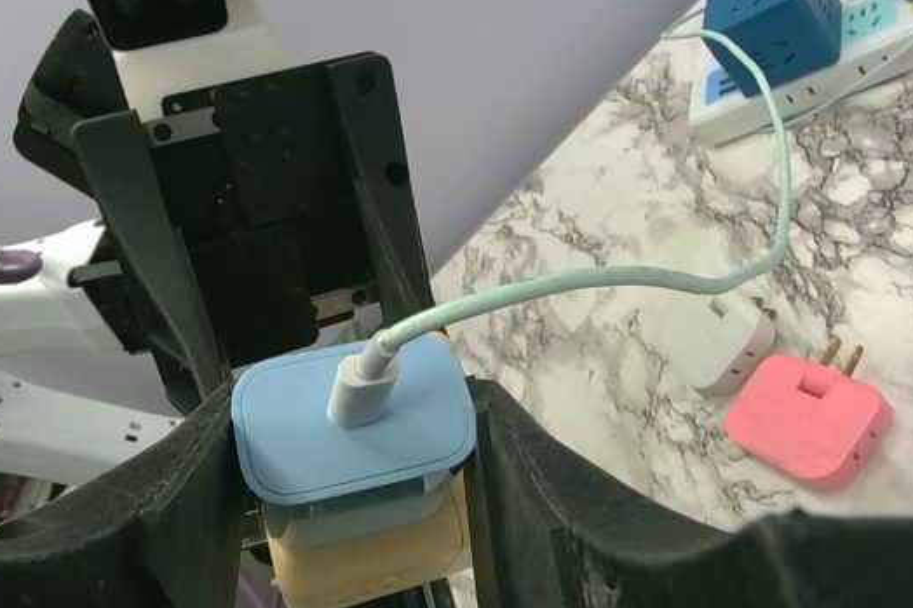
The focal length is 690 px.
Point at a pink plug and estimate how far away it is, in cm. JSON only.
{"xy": [802, 415], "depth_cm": 33.5}
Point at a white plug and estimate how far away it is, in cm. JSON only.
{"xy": [716, 337], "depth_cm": 38.8}
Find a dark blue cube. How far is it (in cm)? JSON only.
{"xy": [774, 4], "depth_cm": 39.7}
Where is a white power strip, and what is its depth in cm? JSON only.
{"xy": [884, 21], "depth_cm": 40.5}
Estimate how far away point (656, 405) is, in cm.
42.5
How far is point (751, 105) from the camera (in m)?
0.459
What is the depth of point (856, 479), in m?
0.316
